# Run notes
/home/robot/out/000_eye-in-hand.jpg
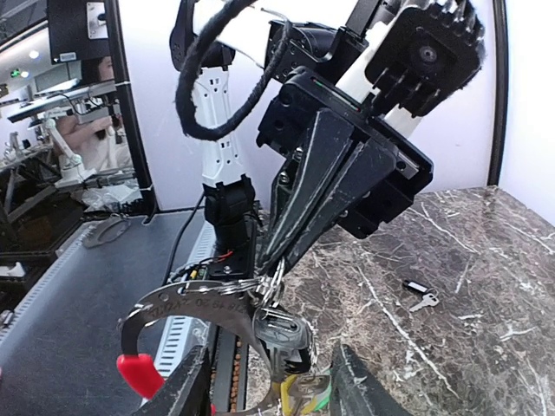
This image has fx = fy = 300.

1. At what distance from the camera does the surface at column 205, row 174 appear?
around 19.3 inches
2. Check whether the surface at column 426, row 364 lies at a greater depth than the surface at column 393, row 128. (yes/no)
yes
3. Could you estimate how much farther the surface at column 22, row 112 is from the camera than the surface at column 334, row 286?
around 5.5 inches
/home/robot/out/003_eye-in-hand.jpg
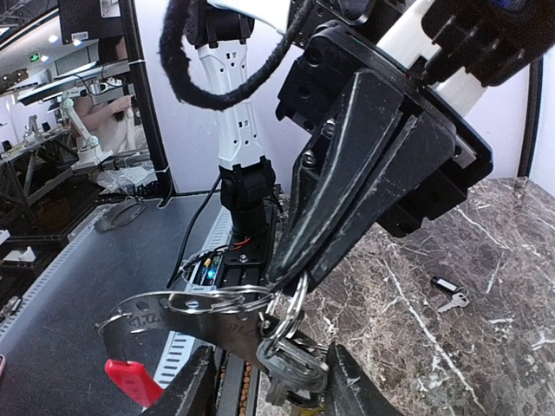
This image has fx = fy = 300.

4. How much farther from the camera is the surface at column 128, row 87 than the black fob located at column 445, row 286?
around 13.8 inches
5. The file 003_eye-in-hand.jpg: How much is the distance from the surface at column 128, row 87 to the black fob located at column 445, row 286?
around 33.7 inches
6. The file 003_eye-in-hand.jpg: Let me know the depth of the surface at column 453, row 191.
around 4.7 inches
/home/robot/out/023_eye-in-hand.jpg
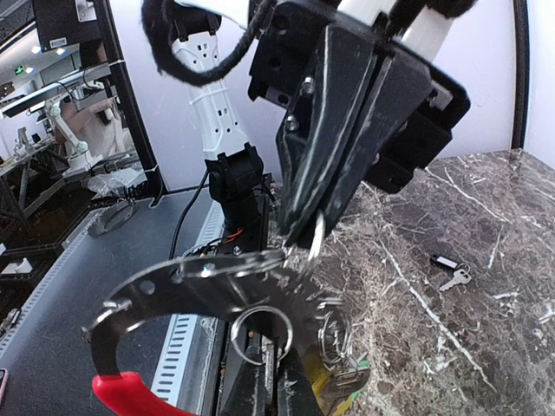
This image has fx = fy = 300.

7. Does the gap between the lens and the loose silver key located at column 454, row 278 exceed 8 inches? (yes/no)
yes
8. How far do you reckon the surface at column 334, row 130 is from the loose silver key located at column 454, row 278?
around 13.9 inches
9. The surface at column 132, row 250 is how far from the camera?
around 21.3 inches
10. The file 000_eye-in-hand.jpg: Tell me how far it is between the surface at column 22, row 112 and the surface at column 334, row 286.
around 34.8 inches
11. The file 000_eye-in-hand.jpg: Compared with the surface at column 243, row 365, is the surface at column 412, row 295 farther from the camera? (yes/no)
yes
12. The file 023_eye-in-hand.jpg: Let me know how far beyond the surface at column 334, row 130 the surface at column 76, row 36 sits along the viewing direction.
around 19.3 inches
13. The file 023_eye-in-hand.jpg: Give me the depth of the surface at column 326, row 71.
around 3.6 inches
